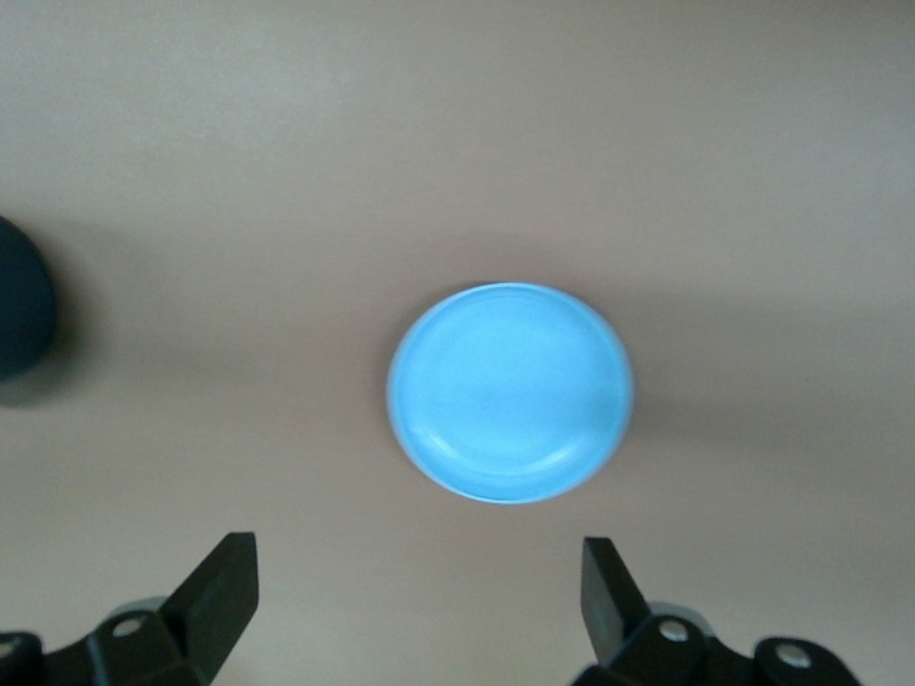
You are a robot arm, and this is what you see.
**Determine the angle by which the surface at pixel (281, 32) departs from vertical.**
90°

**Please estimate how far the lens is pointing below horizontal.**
74°

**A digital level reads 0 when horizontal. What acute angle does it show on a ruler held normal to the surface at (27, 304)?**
2°

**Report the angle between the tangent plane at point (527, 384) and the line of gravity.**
87°

